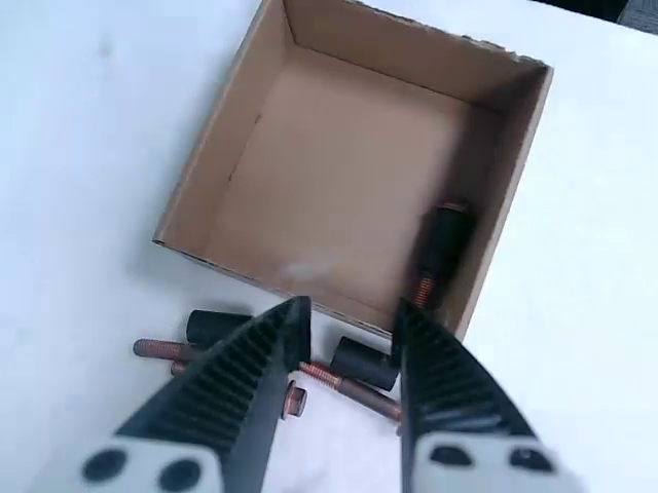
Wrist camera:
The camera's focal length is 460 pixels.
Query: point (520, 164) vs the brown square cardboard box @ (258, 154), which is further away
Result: brown square cardboard box @ (258, 154)
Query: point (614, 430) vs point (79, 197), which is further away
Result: point (79, 197)
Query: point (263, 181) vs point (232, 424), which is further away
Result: point (263, 181)
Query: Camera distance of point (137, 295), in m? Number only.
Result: 0.267
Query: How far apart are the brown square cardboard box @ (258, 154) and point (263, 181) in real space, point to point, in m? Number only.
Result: 0.017
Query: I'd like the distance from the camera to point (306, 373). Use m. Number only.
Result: 0.247
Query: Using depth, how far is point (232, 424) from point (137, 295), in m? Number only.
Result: 0.204
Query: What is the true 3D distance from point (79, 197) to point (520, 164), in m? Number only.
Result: 0.249
